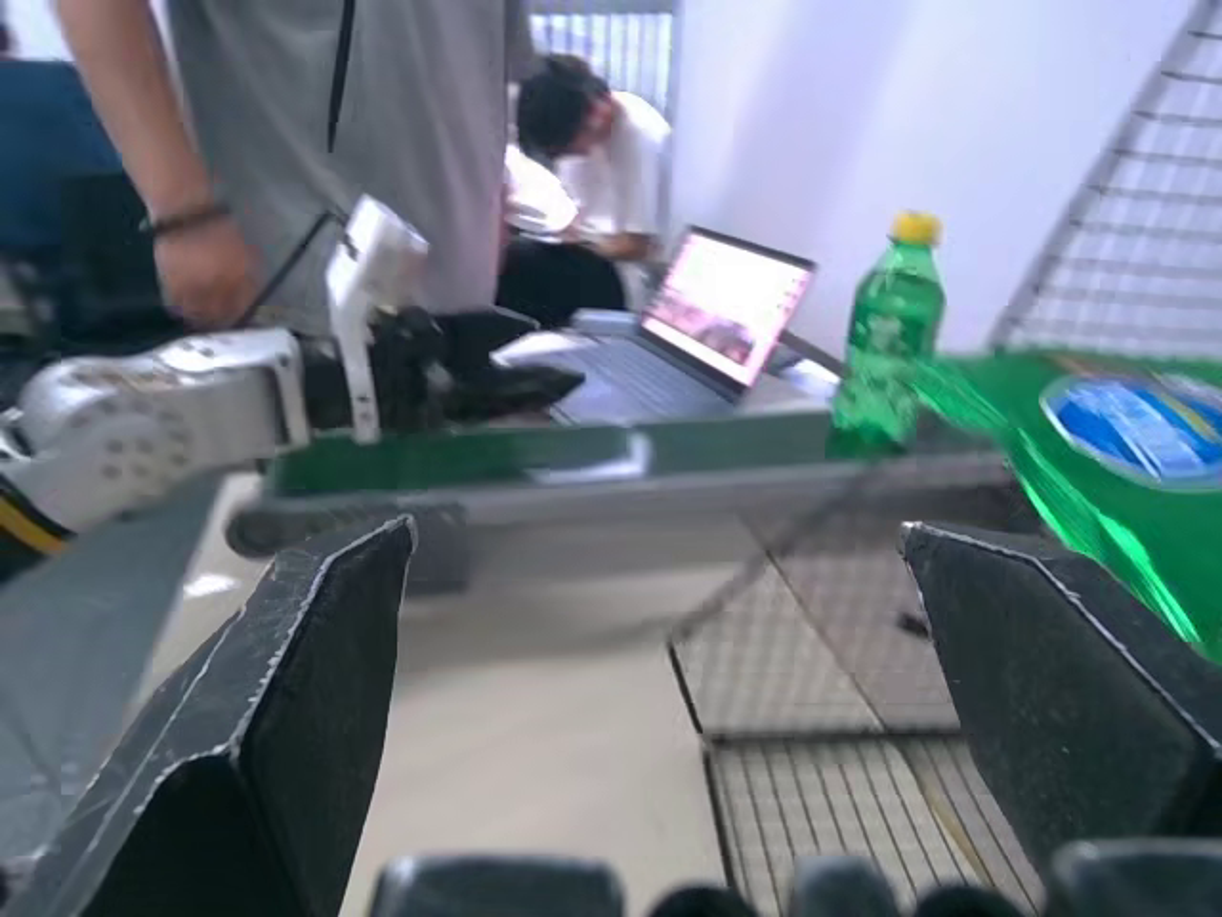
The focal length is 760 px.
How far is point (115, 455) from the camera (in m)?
0.316
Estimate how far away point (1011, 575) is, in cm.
8.0
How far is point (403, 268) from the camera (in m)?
0.381
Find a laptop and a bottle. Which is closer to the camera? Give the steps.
Laptop: at (655, 386), depth ~ 98.3 cm
Bottle: at (902, 297), depth ~ 51.8 cm
Compare the depths: 51.8 < 98.3
Closer to the camera: bottle
